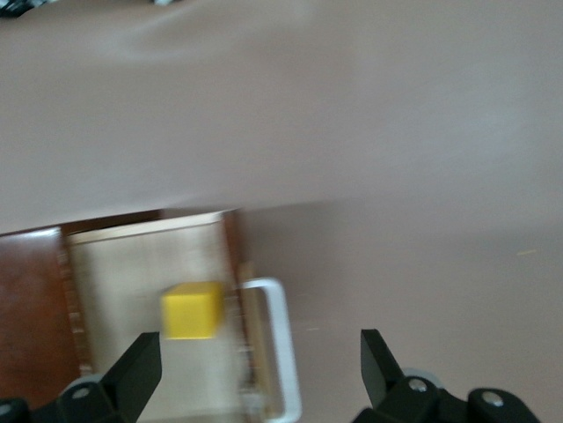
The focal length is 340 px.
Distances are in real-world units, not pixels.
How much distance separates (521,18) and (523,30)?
0.015m

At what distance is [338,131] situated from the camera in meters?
0.484

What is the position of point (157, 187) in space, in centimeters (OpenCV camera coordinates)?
(-19.7, -4.0, 53.3)

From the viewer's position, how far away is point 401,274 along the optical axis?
48.8 cm

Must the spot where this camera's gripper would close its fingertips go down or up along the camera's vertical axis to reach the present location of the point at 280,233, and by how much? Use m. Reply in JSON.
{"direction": "up", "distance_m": 0.028}

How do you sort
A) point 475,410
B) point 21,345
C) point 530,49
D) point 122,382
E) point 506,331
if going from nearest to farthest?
1. point 475,410
2. point 122,382
3. point 21,345
4. point 530,49
5. point 506,331

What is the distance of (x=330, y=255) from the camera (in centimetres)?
50.1

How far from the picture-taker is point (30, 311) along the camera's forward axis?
1.115 ft

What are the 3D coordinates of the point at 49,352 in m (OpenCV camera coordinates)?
(-0.237, 0.141, 0.341)

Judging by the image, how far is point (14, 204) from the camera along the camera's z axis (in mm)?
577

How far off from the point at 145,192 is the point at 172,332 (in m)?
0.253

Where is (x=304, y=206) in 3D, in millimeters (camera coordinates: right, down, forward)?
(31, -9, 501)

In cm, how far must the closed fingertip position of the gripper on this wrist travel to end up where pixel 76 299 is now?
27.0

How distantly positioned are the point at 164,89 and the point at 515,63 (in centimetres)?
49.2

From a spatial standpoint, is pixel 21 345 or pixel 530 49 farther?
pixel 530 49

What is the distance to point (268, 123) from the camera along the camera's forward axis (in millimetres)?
499

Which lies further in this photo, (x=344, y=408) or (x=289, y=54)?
(x=344, y=408)

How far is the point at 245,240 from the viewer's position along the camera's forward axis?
1.703 feet

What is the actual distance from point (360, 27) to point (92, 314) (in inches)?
20.06

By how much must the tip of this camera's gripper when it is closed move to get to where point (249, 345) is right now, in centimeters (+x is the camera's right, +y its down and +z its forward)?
(-2.7, 8.8, 21.3)

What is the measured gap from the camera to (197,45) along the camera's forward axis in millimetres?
505

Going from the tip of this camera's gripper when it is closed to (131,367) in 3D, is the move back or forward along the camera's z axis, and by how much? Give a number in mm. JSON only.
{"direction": "back", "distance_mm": 44}

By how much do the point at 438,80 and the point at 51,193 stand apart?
2.049ft

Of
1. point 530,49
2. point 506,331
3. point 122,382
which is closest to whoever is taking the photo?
point 122,382

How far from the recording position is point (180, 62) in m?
0.511

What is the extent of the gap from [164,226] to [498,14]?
0.496m

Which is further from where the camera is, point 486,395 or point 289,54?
point 289,54
